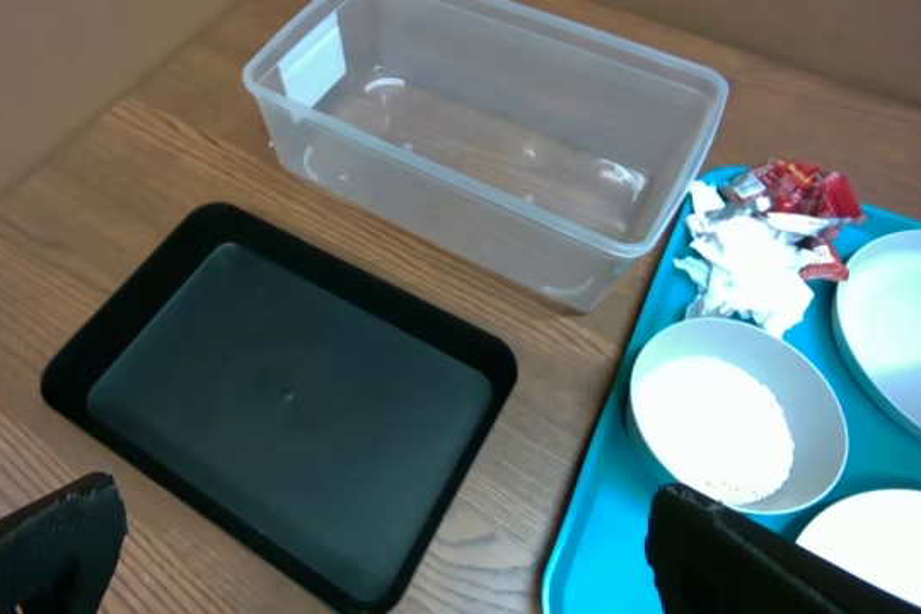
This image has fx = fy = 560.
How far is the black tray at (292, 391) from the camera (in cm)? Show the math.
True size: about 27.1 cm
Edges: (103, 306), (452, 492)
Size in the image = sqrt((452 - 103)^2 + (492 - 306)^2) = 395 px
Distance = focal length * true size / size in the image = 560 * 27.1 / 395 = 38.4 cm
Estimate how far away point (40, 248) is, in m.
0.461
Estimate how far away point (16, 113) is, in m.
0.470
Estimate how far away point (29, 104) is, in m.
0.475
